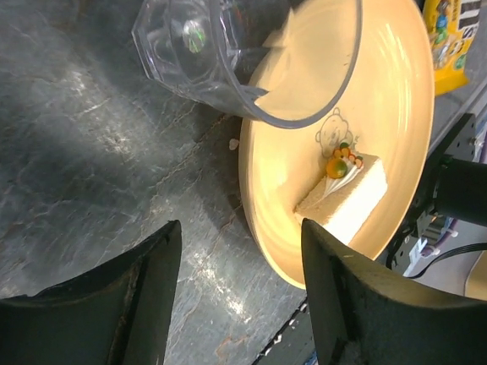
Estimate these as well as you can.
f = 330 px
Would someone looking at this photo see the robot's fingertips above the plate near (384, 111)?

No

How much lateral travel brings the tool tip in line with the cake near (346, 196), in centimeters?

7 centimeters right

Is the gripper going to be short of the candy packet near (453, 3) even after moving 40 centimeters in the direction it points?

No

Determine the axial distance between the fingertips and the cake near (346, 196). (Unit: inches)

2 inches

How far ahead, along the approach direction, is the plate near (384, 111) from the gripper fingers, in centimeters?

13 centimeters

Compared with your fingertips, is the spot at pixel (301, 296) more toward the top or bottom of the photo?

Bottom

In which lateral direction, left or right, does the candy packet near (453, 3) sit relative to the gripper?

Right

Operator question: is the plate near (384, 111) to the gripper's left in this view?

No

